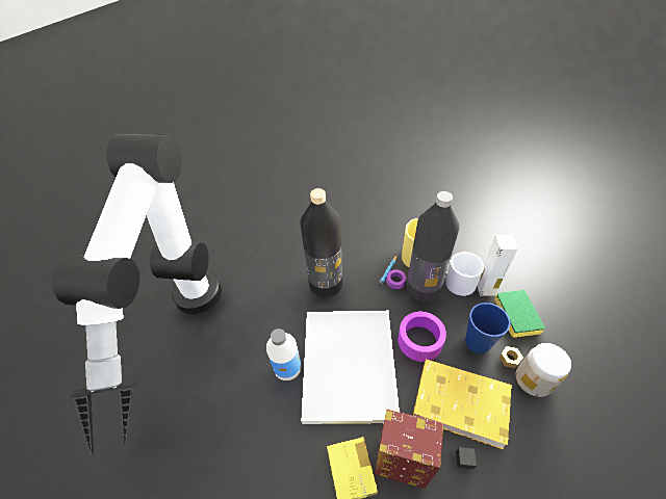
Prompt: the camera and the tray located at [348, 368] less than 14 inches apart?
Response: No

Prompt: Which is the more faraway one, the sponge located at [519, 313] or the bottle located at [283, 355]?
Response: The sponge

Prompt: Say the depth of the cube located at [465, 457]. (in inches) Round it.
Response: 28 inches

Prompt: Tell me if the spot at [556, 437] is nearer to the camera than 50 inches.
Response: Yes

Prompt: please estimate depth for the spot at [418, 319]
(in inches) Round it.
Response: 35 inches

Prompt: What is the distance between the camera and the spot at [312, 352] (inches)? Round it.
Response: 35 inches

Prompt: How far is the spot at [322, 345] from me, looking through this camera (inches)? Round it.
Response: 35 inches

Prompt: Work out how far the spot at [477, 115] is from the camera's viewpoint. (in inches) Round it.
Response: 60 inches

